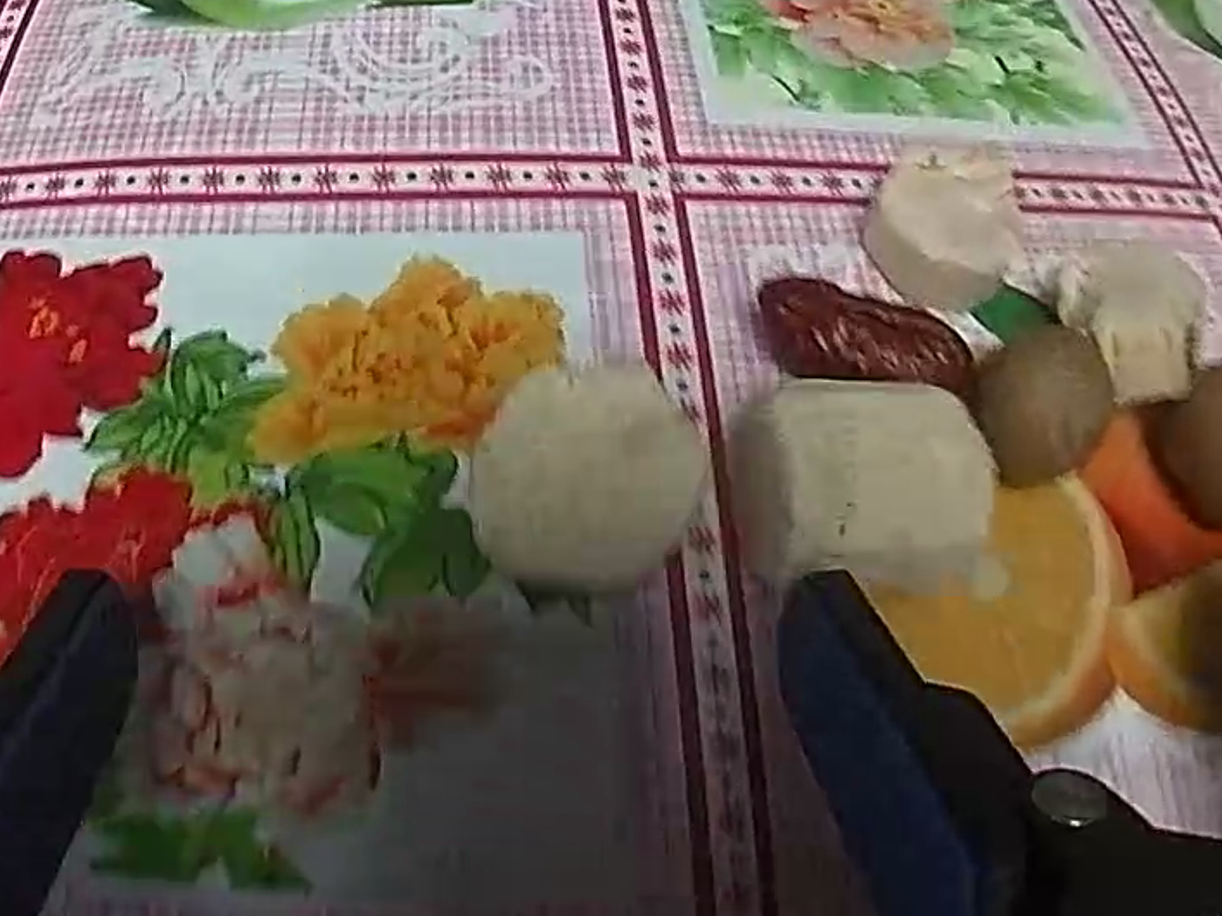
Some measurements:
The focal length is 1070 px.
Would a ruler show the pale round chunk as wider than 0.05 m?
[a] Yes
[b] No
[b] No
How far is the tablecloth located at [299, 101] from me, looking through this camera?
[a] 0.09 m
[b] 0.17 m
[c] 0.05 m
[b] 0.17 m
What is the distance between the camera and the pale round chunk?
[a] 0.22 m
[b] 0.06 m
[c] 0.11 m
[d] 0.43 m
[c] 0.11 m
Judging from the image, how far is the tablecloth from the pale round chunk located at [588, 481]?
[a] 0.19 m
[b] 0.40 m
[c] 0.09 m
[c] 0.09 m
